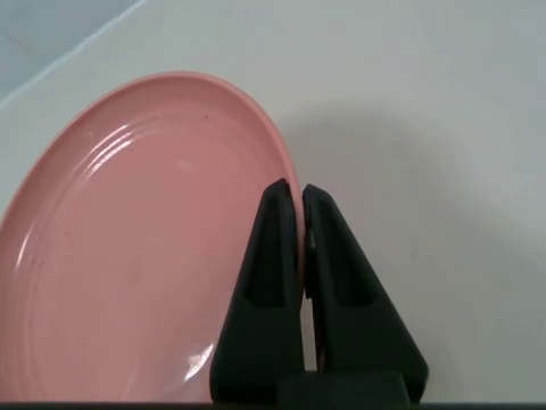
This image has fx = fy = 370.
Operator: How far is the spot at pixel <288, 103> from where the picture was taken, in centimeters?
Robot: That's 25.3 centimeters.
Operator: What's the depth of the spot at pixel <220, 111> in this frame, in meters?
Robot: I'd say 0.150 meters.
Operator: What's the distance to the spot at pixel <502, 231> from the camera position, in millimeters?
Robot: Approximately 147 millimeters.
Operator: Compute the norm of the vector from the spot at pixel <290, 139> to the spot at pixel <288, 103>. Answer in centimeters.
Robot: Close to 3.2 centimeters.
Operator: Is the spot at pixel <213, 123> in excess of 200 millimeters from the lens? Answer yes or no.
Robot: No.
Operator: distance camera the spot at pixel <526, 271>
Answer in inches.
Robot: Maybe 5.4 inches.
